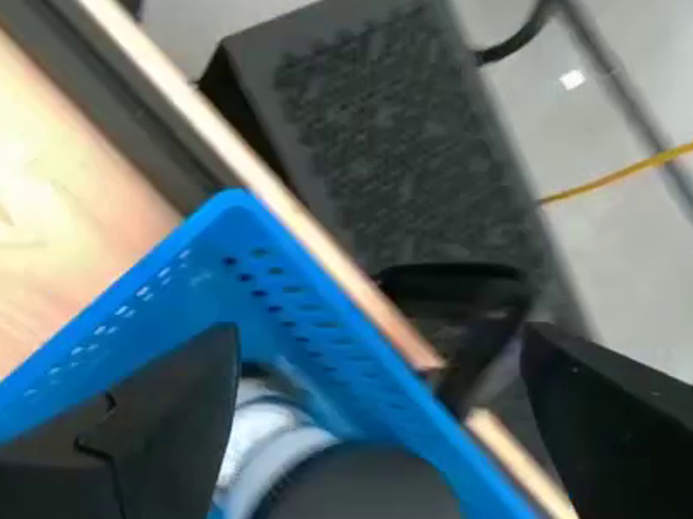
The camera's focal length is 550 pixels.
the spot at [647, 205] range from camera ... 139.7 centimeters
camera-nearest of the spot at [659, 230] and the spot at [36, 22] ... The spot at [36, 22]
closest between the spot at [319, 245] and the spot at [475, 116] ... The spot at [319, 245]
